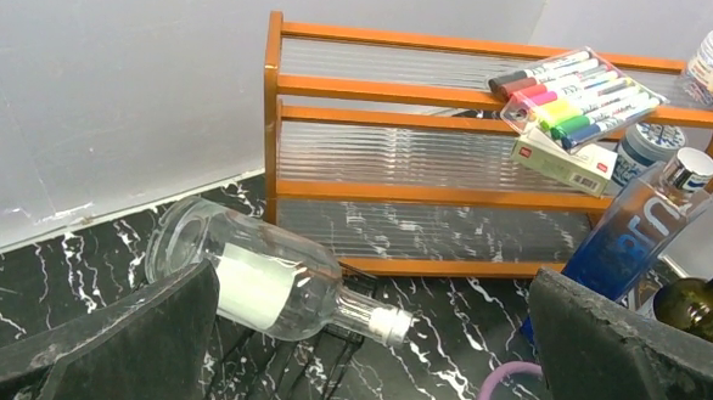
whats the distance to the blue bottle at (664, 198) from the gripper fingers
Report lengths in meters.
approximately 0.387 m
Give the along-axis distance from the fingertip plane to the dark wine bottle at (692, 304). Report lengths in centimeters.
approximately 15.5 cm
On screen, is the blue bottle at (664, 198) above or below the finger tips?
above
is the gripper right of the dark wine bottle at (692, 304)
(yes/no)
no
